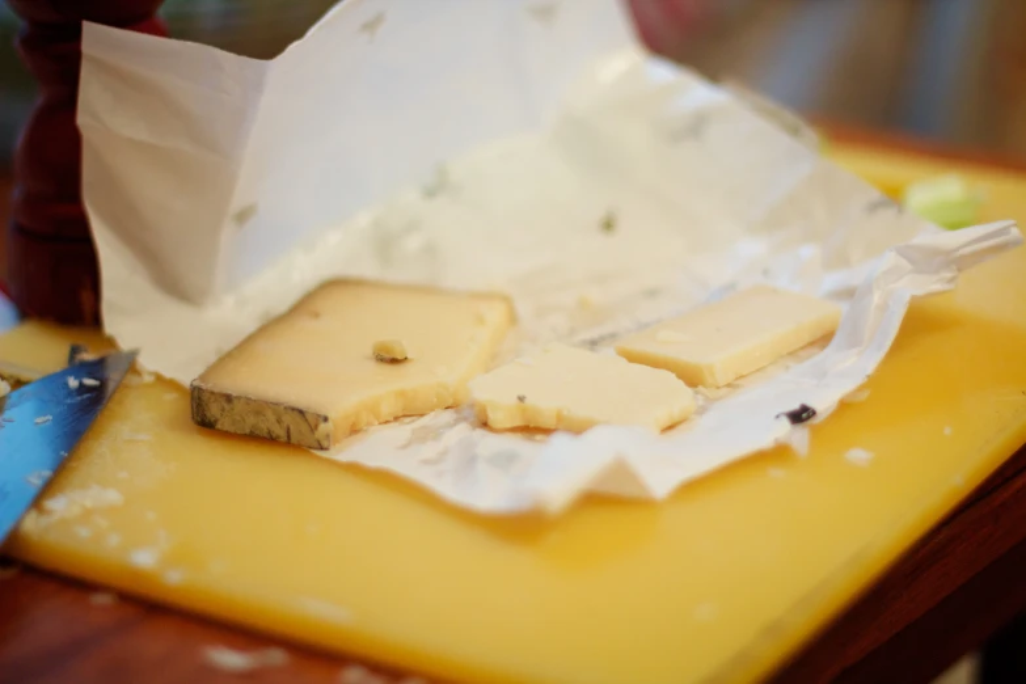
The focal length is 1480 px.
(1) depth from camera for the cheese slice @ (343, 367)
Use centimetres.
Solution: Somewhere near 43.7 centimetres.
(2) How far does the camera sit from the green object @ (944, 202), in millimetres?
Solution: It's 576 millimetres away.
